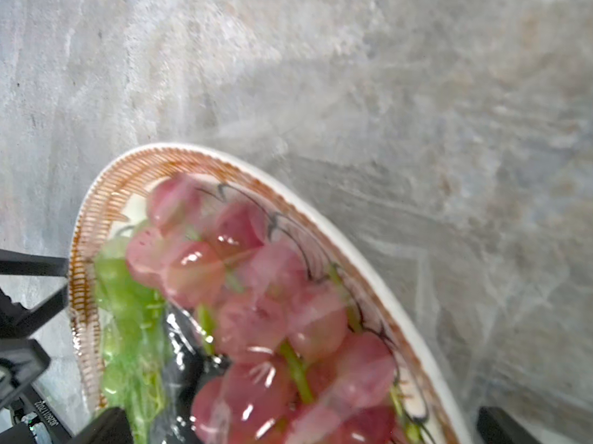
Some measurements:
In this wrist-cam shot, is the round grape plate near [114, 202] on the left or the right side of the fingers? Left.
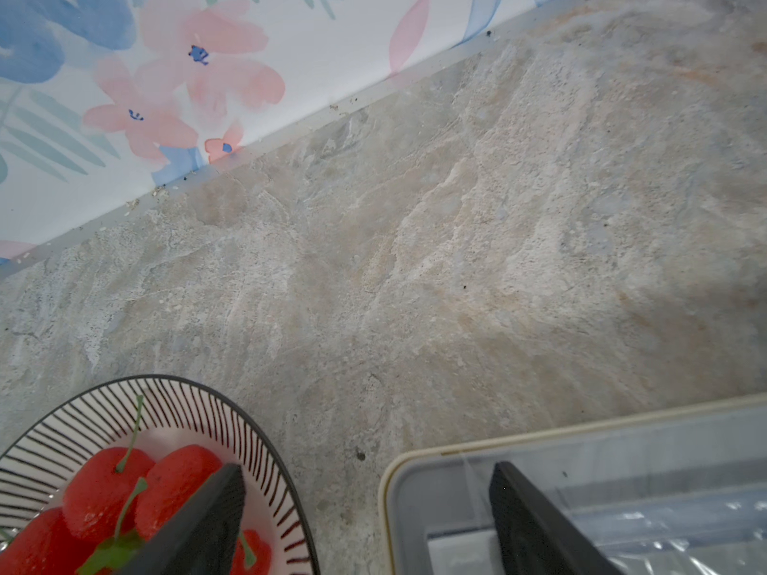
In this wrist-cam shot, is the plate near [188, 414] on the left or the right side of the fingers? Left.
